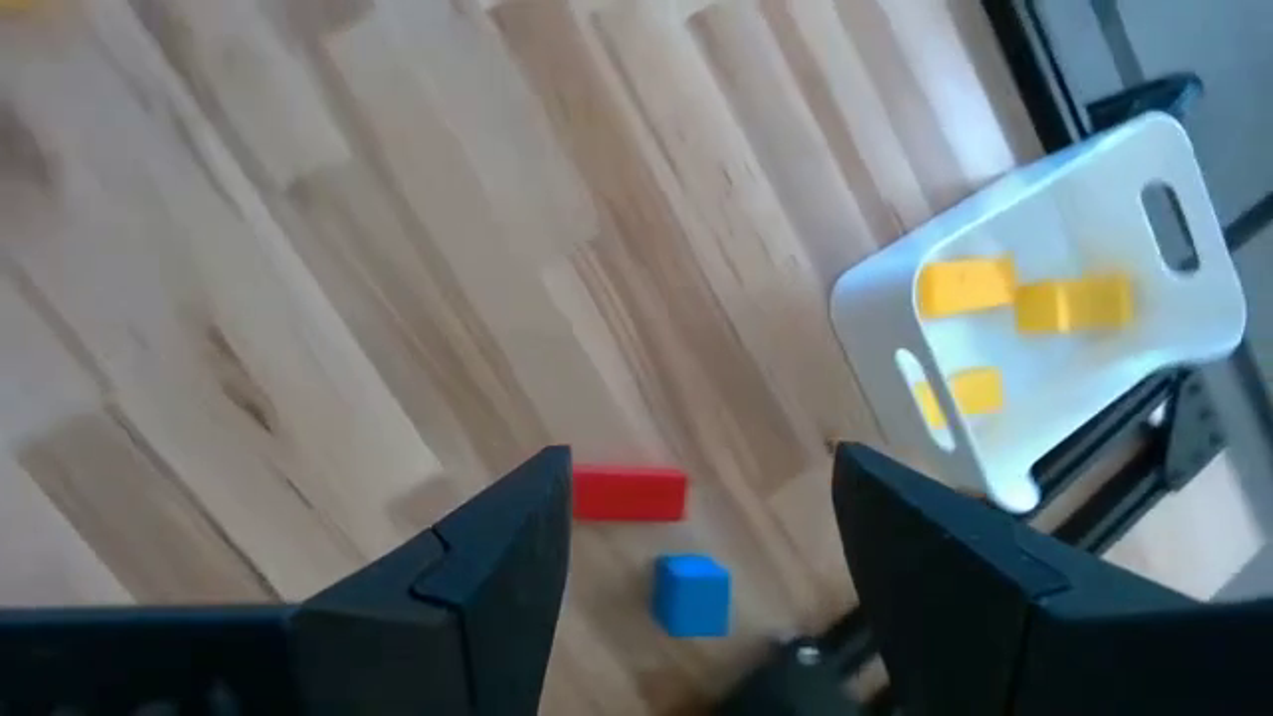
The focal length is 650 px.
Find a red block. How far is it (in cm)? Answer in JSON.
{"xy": [627, 494], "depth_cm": 32.2}
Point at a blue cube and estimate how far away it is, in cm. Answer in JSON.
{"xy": [693, 593], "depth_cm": 31.8}
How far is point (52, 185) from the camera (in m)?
0.259
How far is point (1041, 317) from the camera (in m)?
0.403
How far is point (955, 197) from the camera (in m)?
0.397
